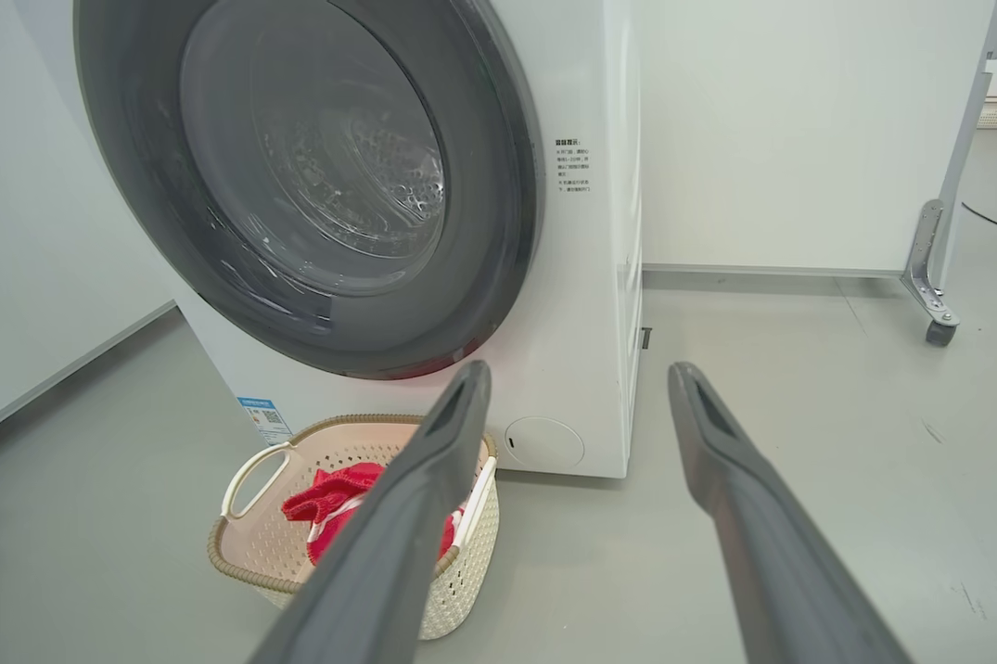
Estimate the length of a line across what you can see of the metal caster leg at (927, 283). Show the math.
Actual span ≈ 23.5 cm
Endpoints: (919, 222), (936, 345)
Span in the image = sqrt((936 - 919)^2 + (345 - 222)^2) = 124 px
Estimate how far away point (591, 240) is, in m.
0.41
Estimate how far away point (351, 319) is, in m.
0.49
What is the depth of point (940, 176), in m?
0.79
